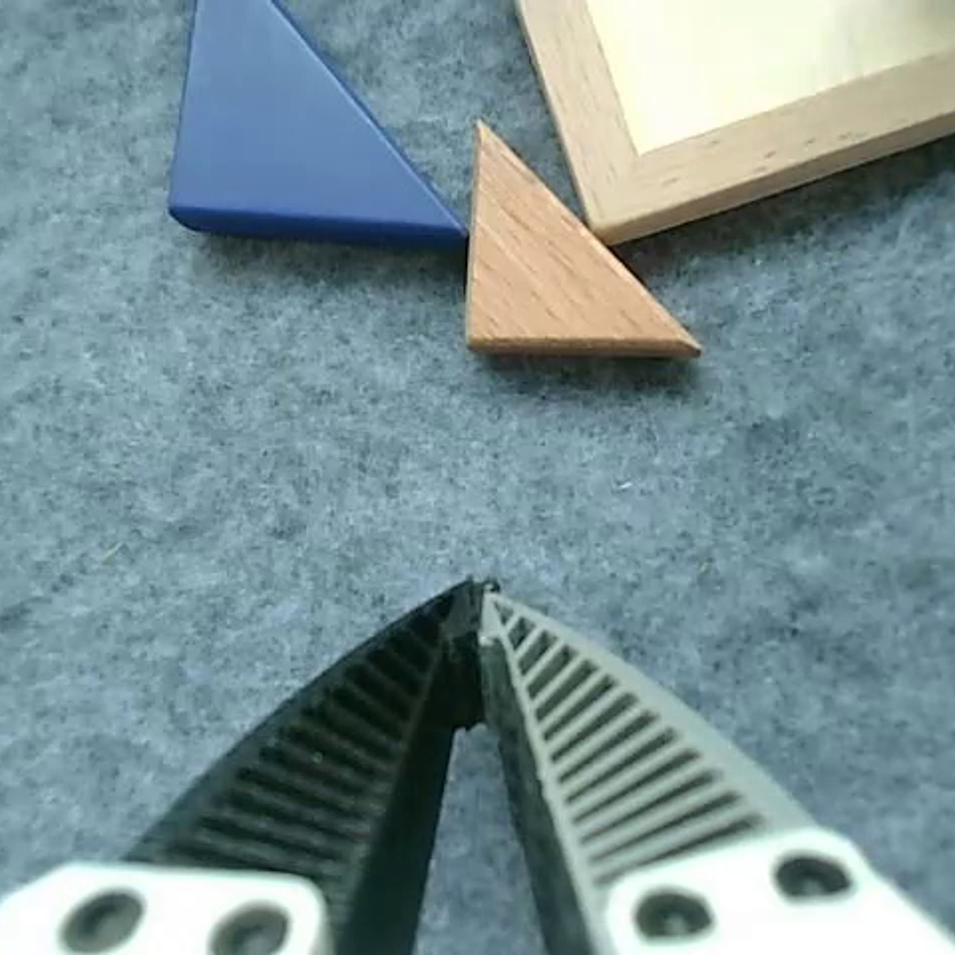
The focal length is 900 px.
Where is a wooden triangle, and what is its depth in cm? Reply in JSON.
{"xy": [550, 277], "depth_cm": 13.0}
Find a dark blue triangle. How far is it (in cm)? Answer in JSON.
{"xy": [289, 142], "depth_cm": 13.7}
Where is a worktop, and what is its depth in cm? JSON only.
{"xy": [134, 456], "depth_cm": 14.6}
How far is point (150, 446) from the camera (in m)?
0.14
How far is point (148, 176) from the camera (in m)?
0.15
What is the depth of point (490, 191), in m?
0.13
